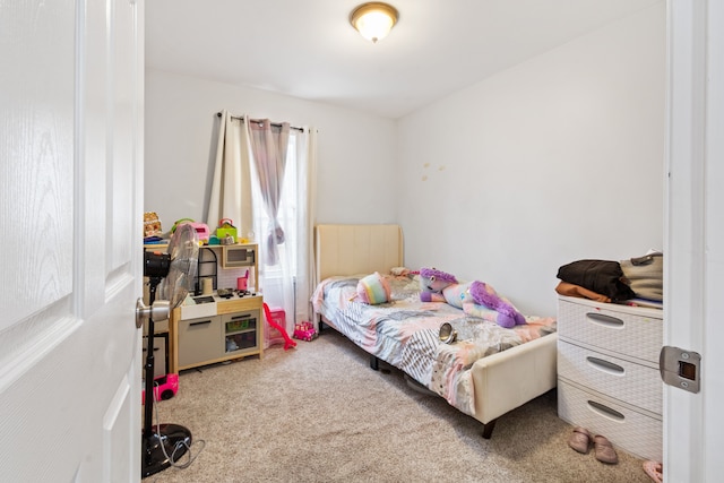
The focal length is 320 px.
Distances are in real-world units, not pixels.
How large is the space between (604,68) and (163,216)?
12.7ft

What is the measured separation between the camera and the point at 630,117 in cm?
218

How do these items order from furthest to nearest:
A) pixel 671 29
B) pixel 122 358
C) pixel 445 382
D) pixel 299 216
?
pixel 299 216 > pixel 445 382 > pixel 122 358 > pixel 671 29

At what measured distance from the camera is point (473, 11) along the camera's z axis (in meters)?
2.18

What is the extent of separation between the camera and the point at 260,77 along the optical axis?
3162 millimetres

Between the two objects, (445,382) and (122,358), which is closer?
(122,358)

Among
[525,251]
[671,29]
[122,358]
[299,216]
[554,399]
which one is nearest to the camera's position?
[671,29]

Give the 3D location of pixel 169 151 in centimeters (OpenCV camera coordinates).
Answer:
(-185, -87, 304)

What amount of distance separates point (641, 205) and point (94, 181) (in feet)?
9.30

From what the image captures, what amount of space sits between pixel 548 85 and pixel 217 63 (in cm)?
290

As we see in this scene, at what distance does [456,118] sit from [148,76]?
307cm

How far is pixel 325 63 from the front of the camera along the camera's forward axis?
9.54 ft

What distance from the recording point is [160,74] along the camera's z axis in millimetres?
2996

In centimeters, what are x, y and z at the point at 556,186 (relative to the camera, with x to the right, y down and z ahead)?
(160, -46, 261)

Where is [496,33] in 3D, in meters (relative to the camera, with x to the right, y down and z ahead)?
(1.02, -1.59, 2.42)

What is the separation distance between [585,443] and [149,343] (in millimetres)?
2464

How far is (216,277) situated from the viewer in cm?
316

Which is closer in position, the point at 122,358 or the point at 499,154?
the point at 122,358

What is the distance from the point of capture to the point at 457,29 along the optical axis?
238cm

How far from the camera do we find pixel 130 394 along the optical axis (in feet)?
2.34

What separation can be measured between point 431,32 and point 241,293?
2729mm

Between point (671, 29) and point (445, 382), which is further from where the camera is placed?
point (445, 382)

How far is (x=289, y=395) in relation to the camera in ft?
7.55
